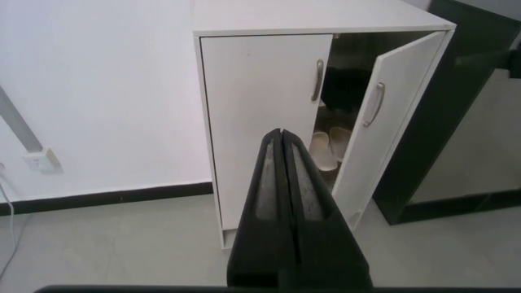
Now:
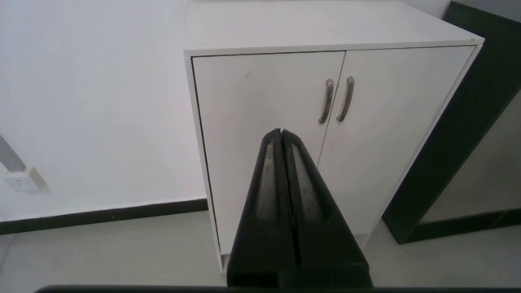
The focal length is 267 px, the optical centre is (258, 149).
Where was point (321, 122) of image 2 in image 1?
[313, 99]
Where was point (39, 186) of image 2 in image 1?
[55, 167]
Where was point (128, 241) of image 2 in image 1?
[135, 221]
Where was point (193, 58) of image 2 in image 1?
[201, 38]
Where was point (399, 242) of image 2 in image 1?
[390, 223]
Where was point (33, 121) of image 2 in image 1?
[52, 104]
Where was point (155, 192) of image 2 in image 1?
[161, 175]
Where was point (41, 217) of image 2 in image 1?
[54, 198]
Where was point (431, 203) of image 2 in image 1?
[418, 183]
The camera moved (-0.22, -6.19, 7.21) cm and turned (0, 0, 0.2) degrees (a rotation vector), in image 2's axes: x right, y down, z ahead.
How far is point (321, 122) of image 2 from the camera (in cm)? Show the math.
Same point in image 1: (313, 99)
Lens distortion: small
Without the rotation = (313, 99) rotated by (0, 0, -0.2) degrees = (313, 99)
Shift in y = 99 - 122 = -23 px
Pixels from centre = 99 - 149 = -50 px
Depth = (focal length × move down - pixels from centre × move ahead) / shift = (267 × (-6.19) - (-50) × 7.21) / (-23) = (-1652.73 - (-360.5)) / (-23) = -1292.23 / (-23) = 56.2 cm
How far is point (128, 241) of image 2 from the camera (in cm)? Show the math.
Same point in image 1: (135, 221)
Lens distortion: small
Without the rotation = (135, 221) rotated by (0, 0, -0.2) degrees = (135, 221)
Shift in y = 221 - 241 = -20 px
Pixels from centre = 221 - 149 = 72 px
Depth = (focal length × move down - pixels from centre × move ahead) / shift = (267 × (-6.19) - 72 × 7.21) / (-20) = (-1652.73 - 519.12) / (-20) = -2171.85 / (-20) = 108.6 cm
